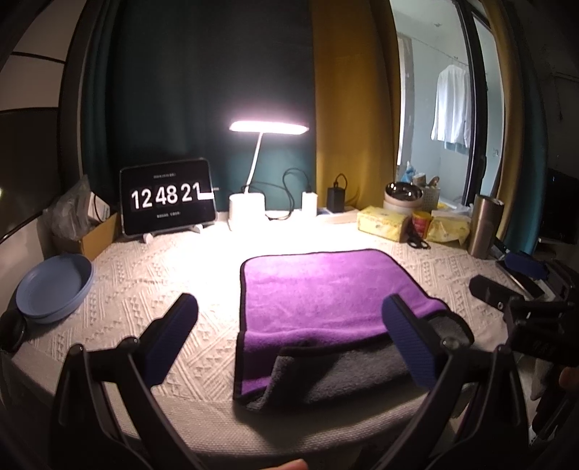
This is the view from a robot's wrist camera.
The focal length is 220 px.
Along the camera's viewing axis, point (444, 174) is 82.7in out.
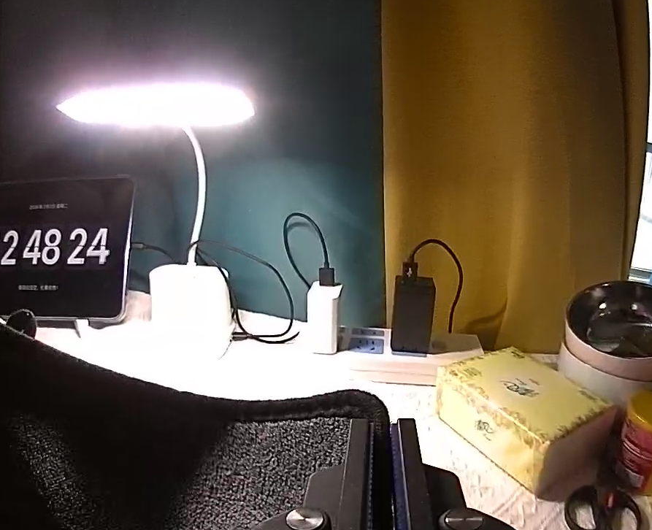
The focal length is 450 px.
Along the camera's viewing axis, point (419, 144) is 17.2in out.
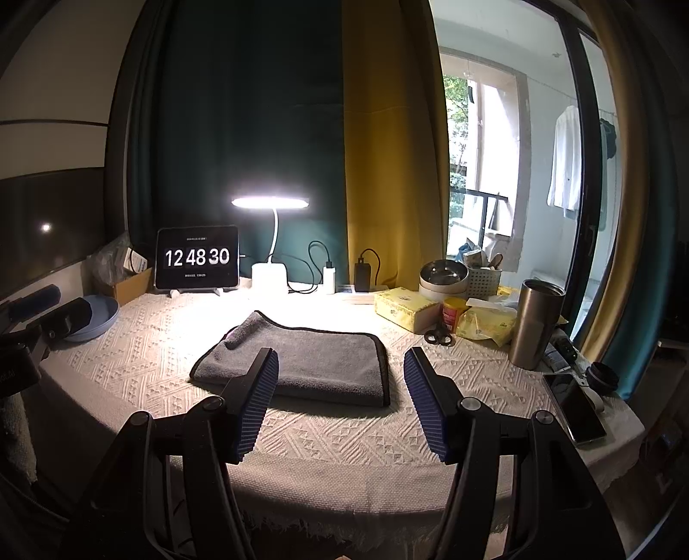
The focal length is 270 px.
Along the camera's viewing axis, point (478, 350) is 18.0in out.
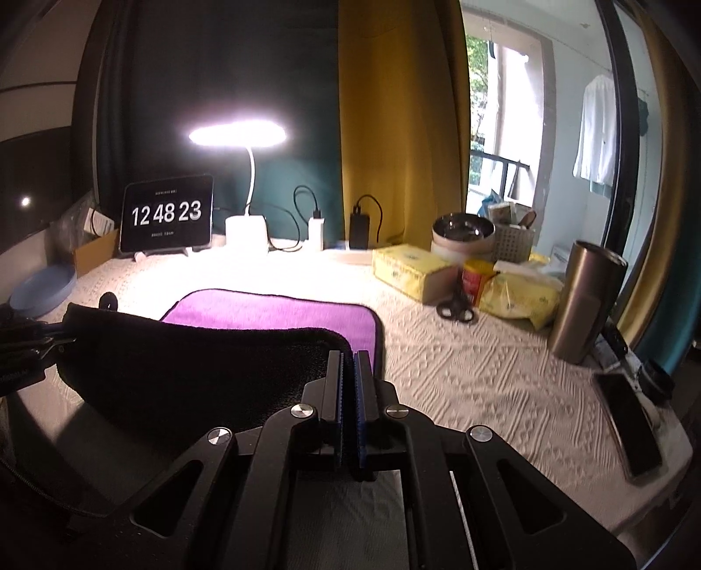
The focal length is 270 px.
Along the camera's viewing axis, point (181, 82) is 16.7in out.
